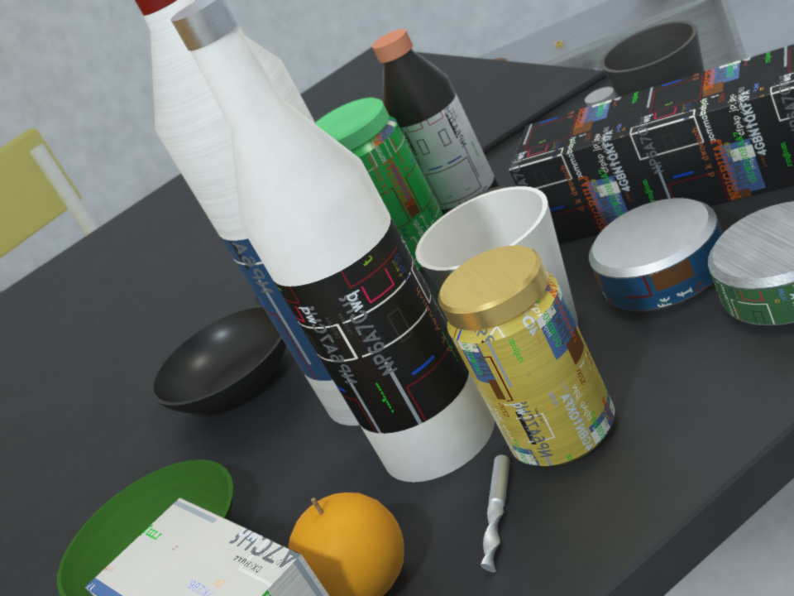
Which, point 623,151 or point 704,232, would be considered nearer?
point 704,232

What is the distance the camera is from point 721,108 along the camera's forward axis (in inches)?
29.99

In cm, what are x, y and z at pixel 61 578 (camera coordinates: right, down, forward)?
(-21.3, 17.8, 73.5)

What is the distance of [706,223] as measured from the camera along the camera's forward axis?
2.369 feet

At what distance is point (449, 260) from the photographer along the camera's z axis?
768 mm

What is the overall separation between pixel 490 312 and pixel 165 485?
307mm

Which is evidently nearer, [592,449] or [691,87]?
[592,449]

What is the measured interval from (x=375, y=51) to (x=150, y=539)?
1.462 ft

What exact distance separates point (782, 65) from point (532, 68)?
0.437 metres

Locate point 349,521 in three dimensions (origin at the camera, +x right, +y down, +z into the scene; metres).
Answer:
(-0.025, 0.116, 0.603)

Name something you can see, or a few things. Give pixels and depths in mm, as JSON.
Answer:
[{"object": "jar", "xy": [527, 356], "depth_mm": 607}]

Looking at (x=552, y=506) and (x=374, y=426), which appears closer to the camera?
(x=552, y=506)

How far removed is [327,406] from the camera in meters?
0.787

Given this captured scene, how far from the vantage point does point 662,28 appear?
907 millimetres

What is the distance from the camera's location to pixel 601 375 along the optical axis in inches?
27.65

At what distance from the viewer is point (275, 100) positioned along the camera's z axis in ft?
1.993

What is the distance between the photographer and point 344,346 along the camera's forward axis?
648mm

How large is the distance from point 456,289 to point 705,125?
0.834 ft
